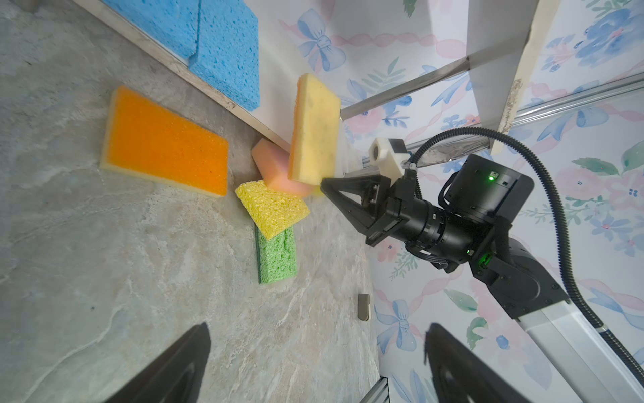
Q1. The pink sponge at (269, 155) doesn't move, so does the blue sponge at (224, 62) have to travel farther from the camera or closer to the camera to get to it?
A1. farther

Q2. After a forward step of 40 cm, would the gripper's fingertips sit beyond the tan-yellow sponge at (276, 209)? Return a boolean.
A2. true

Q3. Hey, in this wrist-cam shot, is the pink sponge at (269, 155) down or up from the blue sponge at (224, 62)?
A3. down

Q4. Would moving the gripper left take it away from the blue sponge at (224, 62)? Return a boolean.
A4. false

